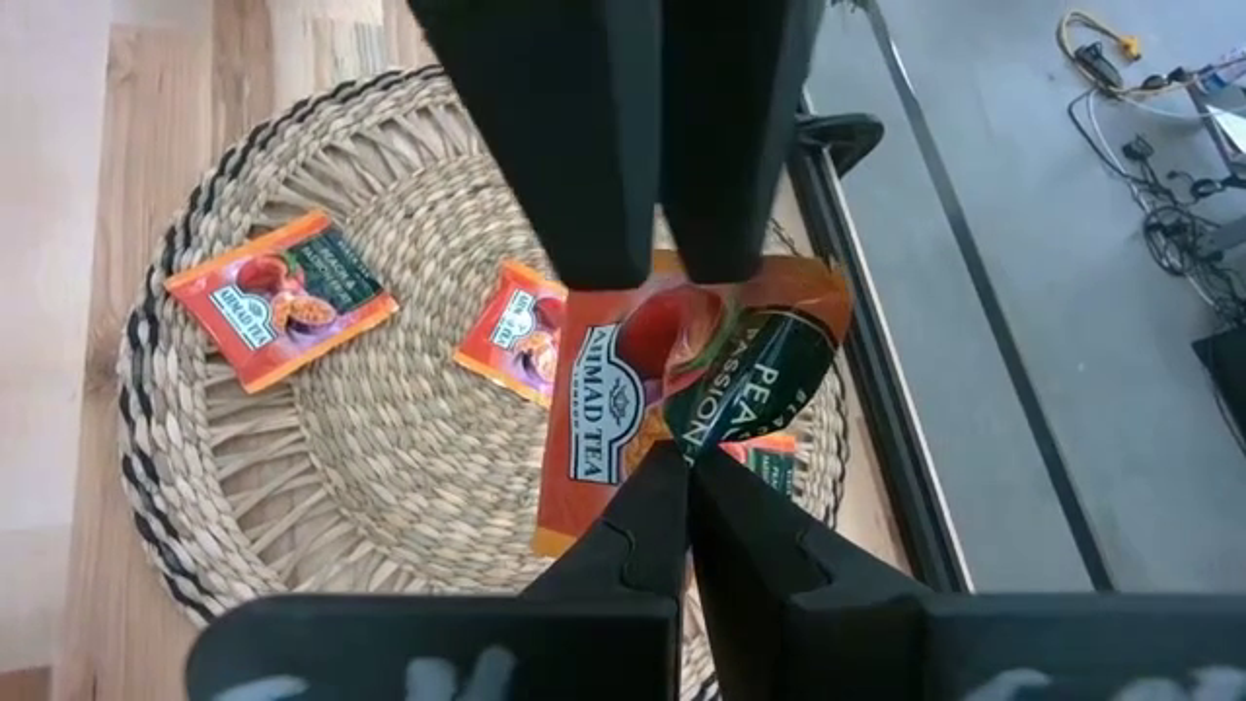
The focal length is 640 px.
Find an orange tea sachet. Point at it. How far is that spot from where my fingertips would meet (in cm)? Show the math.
Where the fingertips would meet: at (685, 463), depth ≈ 10.9 cm
Orange tea sachet: at (283, 298), depth ≈ 29.3 cm
Ahead = object depth − fingertip depth = 29.3 − 10.9 = 18.4 cm
Right of the fingertips ≈ -16.9 cm
Down from the fingertips ≈ -4.5 cm
Total distance = √(ahead² + right² + down²) = √(18.4² + (-16.9)² + (-4.5)²) = 25.4 cm
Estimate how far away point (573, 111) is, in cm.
6.9
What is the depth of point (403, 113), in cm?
35.5
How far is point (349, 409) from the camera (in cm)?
29.0
